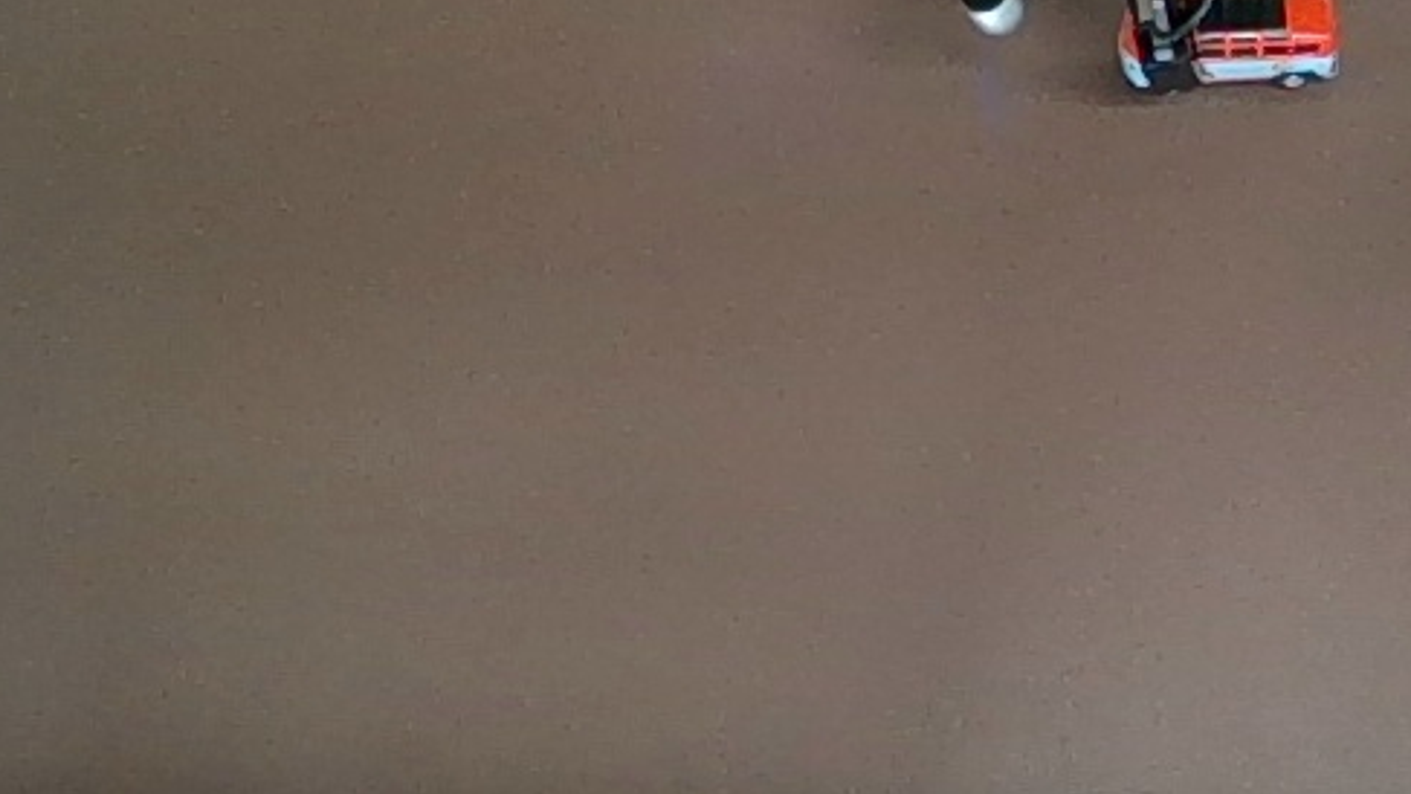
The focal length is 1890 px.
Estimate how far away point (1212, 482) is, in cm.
104.8
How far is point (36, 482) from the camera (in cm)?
104.7
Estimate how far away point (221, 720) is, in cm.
100.5
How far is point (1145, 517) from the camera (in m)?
1.042
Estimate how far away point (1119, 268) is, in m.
1.087
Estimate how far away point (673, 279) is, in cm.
108.7
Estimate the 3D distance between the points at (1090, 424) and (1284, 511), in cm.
11.6
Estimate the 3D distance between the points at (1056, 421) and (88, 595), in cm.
53.8
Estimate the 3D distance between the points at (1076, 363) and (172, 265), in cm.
52.2
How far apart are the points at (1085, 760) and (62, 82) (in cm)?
71.1
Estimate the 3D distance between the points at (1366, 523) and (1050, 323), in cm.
20.5
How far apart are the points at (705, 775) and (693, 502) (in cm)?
14.4
